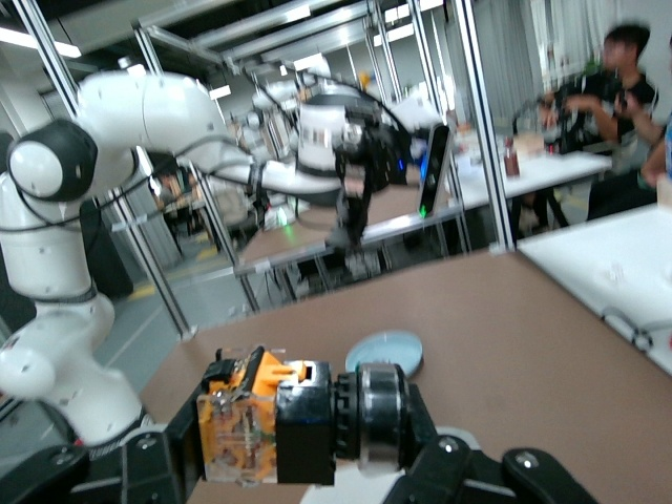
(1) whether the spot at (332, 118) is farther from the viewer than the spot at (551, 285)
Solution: no
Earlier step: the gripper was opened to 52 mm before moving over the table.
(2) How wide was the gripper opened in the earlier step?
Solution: 52 mm
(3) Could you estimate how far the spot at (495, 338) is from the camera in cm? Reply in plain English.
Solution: The estimated depth of the spot at (495, 338) from the camera is 91.5cm.
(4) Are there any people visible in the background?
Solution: Yes, on the right side.
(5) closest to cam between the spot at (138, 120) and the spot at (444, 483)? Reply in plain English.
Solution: Of the spot at (444, 483) and the spot at (138, 120), the one nearer the lens is the spot at (444, 483).
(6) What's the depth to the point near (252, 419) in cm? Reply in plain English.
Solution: The picture puts the point near (252, 419) at a depth of 12.2cm.
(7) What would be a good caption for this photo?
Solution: A white robot arm stands beside a brown tabletop in a busy lab, seen past a black and orange gripper.
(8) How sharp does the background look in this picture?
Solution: Somewhat soft and grainy.
